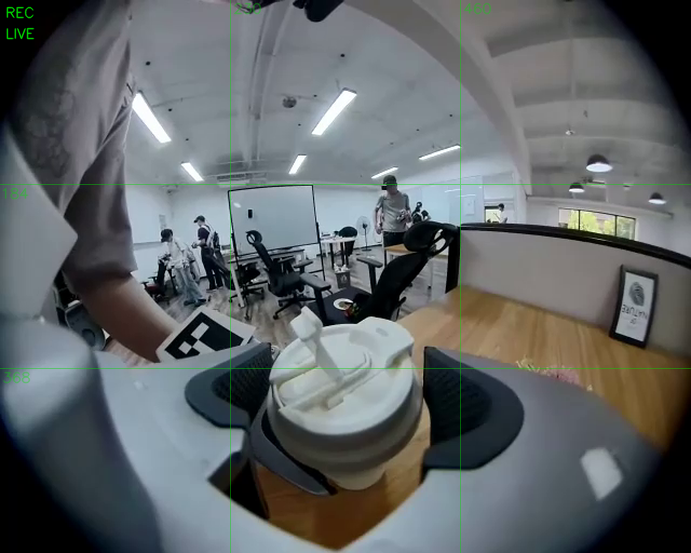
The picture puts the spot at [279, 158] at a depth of 4.50 metres.
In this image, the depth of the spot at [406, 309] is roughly 2.02 metres.
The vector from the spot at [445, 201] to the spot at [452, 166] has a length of 1.14 metres.
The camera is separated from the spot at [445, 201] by 4.49 metres.
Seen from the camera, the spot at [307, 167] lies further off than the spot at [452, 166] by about 1.01 metres.
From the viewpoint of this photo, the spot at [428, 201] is 4.96 metres away.
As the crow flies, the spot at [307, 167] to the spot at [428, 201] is 4.31 metres.
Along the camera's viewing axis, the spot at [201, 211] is 3.98 metres out.
